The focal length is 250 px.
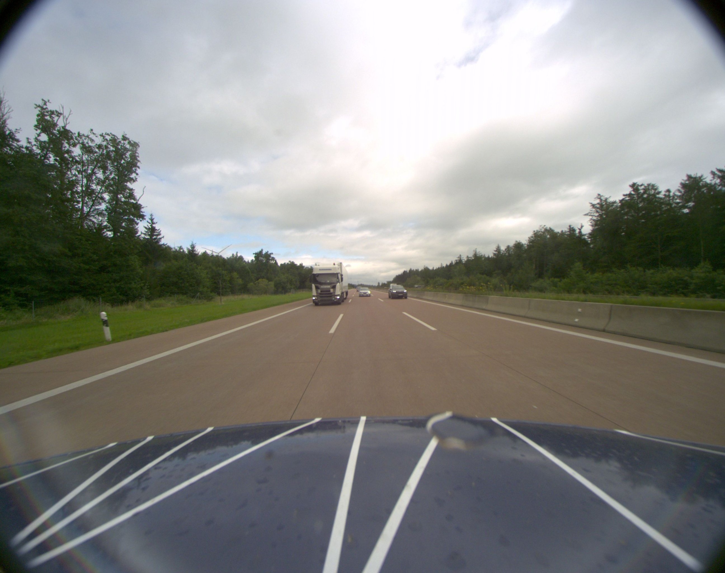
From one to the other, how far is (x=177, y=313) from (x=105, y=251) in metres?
25.5

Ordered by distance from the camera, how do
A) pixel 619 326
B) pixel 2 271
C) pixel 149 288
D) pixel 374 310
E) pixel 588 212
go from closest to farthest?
pixel 619 326, pixel 374 310, pixel 2 271, pixel 149 288, pixel 588 212

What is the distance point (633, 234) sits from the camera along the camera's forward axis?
200 ft

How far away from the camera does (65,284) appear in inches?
1280

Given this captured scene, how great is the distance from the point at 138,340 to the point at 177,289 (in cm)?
4325

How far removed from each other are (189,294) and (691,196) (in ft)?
333

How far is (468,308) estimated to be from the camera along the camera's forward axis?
16672mm

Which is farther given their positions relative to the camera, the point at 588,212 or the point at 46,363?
the point at 588,212

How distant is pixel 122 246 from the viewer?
3700cm

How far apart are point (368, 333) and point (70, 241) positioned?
150 feet

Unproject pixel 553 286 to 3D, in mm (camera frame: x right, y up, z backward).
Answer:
(40817, 568, -54697)

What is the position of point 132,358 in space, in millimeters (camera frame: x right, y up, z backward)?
(-6046, -1795, -6658)

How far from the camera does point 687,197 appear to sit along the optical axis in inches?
2116

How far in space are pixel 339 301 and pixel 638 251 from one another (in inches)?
2901

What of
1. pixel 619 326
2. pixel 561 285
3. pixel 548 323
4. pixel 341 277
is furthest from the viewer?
pixel 561 285

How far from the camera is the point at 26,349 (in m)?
11.0

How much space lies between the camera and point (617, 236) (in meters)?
65.5

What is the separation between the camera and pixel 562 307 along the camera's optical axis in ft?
30.1

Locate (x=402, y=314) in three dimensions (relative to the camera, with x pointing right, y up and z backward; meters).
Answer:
(2.23, -1.42, -14.50)

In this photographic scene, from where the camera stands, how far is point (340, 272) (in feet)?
78.8

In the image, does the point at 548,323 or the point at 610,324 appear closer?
the point at 610,324

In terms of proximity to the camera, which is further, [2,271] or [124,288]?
[124,288]

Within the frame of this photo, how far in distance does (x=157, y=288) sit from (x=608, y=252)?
100535mm
